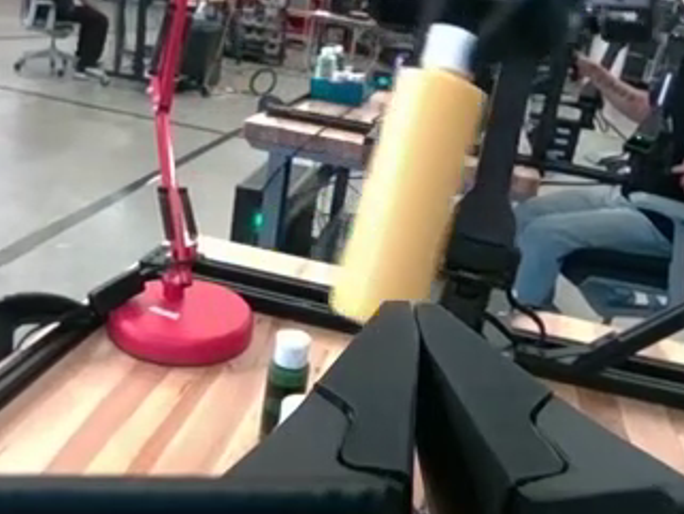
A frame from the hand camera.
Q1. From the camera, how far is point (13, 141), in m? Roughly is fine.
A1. approx. 4.64 m

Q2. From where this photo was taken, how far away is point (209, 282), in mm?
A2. approx. 870 mm

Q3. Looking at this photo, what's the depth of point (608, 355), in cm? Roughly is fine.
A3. approx. 77 cm

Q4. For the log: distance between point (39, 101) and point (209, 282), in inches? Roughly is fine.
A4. approx. 206 in

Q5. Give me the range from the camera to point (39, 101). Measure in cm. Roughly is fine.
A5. approx. 544 cm

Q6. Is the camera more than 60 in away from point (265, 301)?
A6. no

